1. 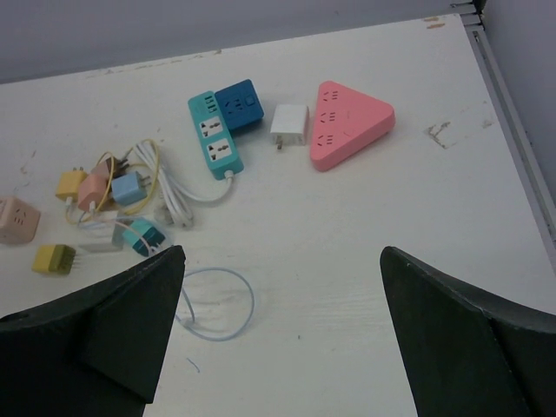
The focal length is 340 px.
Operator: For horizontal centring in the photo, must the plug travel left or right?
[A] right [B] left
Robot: [A] right
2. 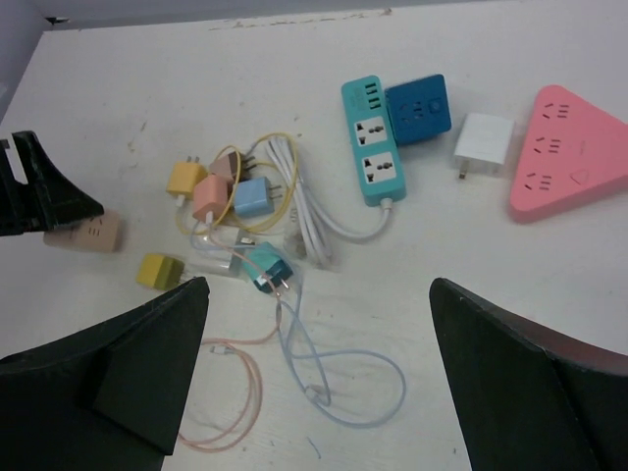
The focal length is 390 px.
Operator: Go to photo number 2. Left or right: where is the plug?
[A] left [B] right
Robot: [B] right
